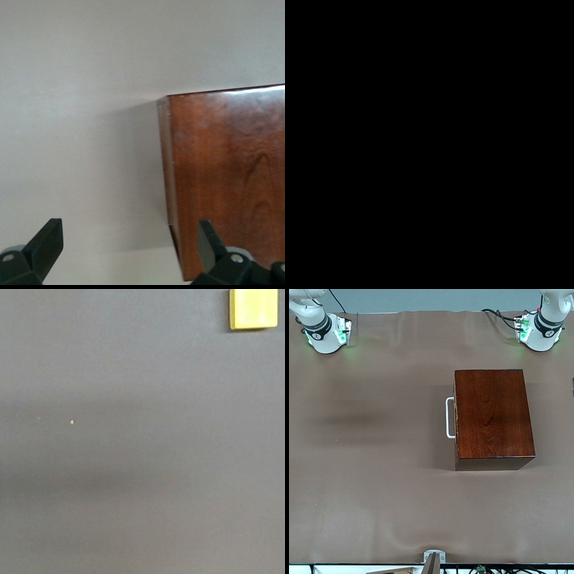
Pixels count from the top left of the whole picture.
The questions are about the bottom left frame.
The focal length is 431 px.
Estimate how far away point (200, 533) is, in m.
0.604
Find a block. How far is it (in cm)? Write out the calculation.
Position in the image: (254, 304)
Endpoints: (228, 305), (277, 305)
Apparent size = 277 - 228 = 49 px
True size ≈ 5.5 cm
Depth = focal length × true size / apparent size = 431 × 5.5 / 49 = 48.4 cm
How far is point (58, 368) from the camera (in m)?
0.553
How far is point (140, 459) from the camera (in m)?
0.580
